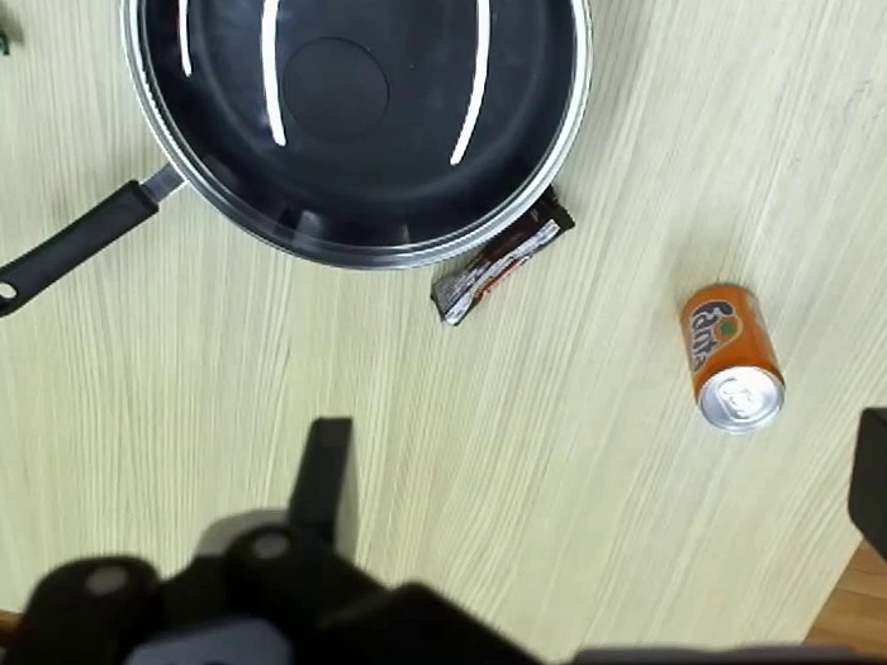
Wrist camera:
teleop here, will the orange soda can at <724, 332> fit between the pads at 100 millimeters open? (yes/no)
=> Yes.
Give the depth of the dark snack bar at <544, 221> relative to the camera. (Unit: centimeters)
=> Roughly 63.1 centimeters.
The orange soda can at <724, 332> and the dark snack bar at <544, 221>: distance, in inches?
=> Roughly 5.6 inches.
